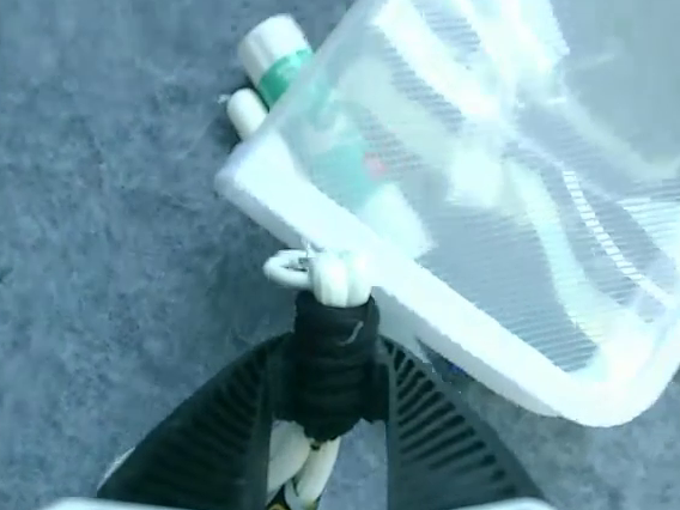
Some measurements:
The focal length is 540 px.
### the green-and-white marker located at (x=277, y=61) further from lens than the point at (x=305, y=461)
Yes.

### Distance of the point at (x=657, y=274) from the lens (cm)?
16.1cm.

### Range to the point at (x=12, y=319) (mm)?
157mm.

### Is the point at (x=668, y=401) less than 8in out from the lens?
Yes.

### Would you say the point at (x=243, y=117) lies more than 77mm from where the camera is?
Yes.

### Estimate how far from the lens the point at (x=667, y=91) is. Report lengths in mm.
169mm.

